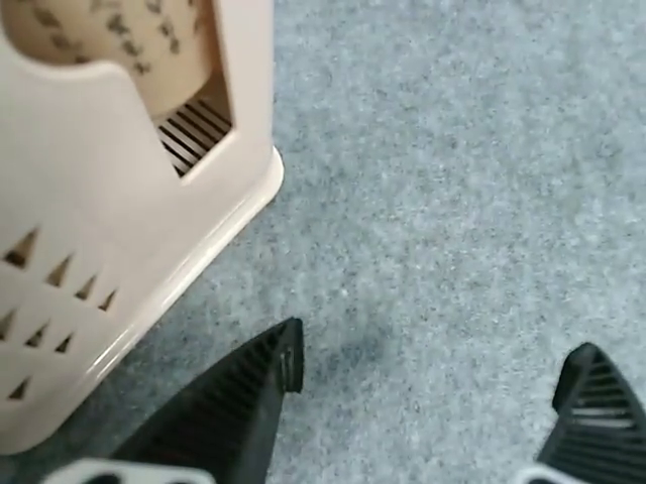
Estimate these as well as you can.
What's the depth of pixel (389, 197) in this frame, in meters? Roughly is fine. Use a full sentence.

The distance between the lens and pixel (389, 197) is 0.18 m.

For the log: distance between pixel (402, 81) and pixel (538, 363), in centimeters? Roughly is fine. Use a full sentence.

Pixel (402, 81) and pixel (538, 363) are 13 cm apart.

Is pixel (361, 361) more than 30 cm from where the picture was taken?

no

